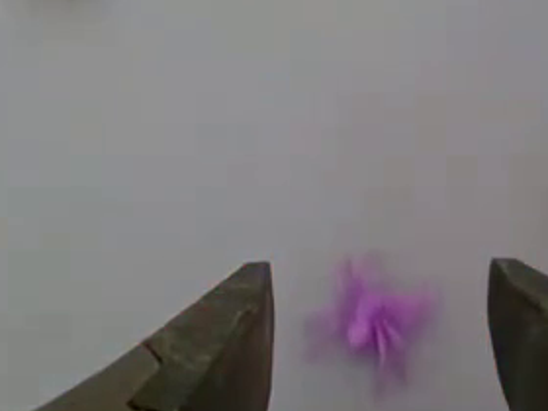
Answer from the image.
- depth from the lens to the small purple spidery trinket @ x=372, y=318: 16.0 cm
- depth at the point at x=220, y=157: 18.4 cm
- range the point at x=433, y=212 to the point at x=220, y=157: 6.2 cm
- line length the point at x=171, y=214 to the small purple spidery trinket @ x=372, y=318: 6.2 cm
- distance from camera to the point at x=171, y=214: 17.8 cm
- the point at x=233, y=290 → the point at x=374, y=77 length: 11.6 cm
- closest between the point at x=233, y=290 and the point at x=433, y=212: the point at x=233, y=290
